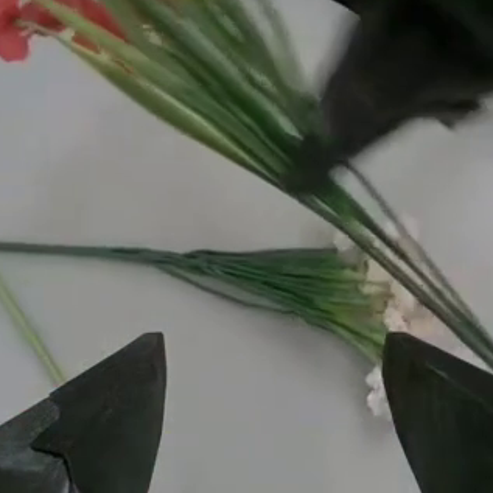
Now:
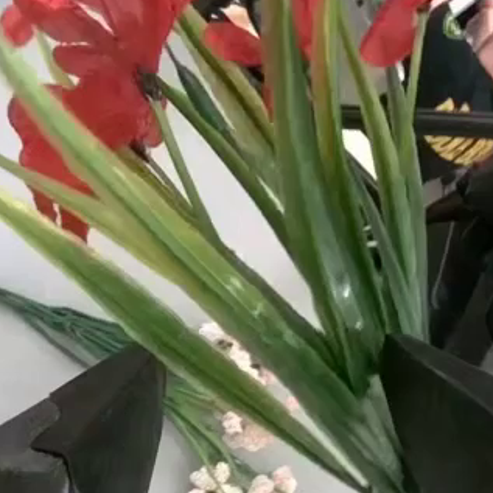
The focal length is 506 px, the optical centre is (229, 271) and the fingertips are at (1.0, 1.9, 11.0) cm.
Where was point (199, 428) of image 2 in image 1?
[362, 332]
